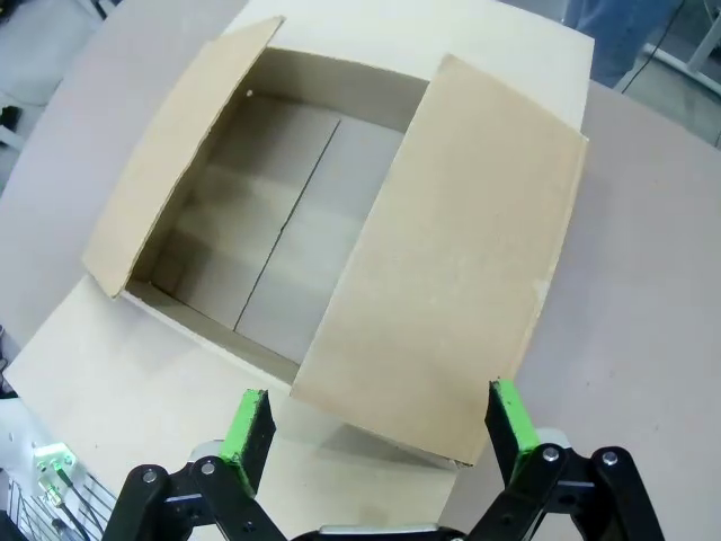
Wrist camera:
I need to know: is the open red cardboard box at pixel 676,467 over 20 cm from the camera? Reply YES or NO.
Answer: not found
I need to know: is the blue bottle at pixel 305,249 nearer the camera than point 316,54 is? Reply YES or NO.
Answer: not in the image
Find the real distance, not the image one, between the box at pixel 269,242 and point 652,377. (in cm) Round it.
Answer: 39 cm
